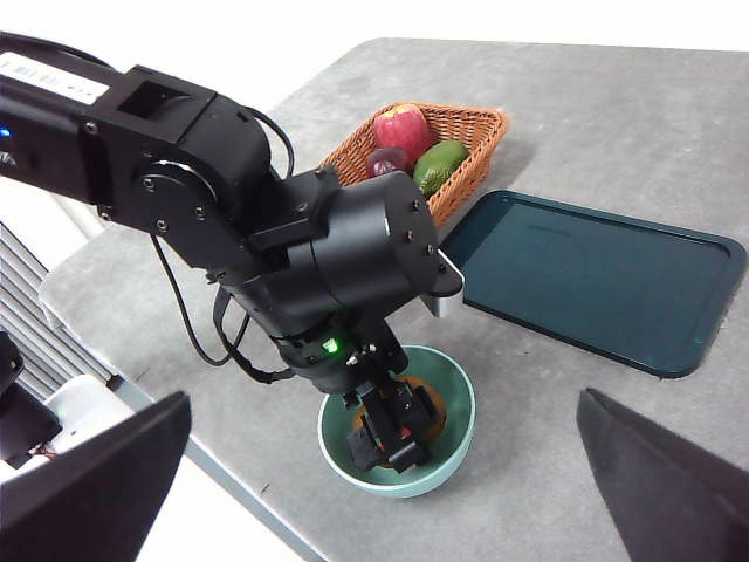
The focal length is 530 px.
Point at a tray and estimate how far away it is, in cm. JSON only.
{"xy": [597, 281], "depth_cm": 48.8}
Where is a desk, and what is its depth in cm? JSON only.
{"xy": [655, 128], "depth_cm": 62.5}
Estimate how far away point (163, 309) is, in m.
0.639
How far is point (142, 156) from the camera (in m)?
0.225
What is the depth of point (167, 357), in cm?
57.9
